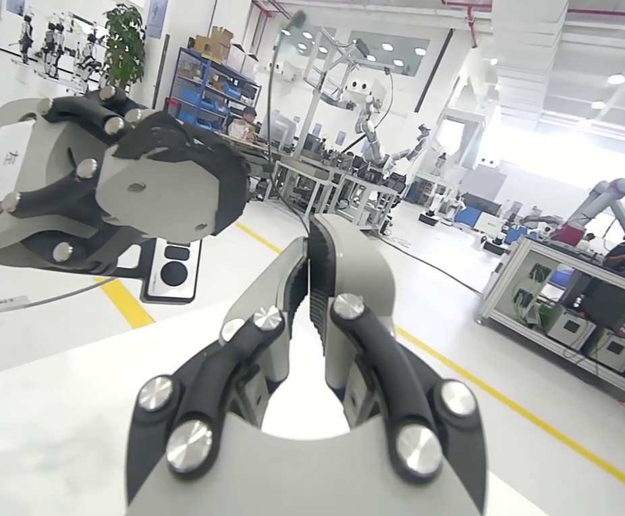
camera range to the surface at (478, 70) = 560 centimeters
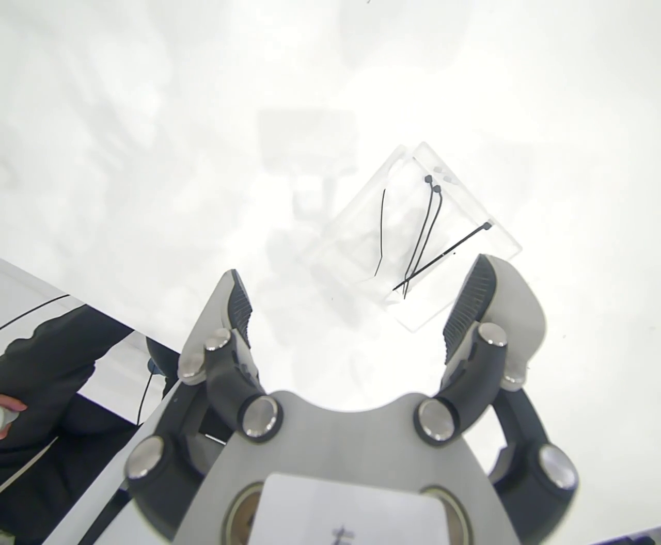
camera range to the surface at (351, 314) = 22 centimeters
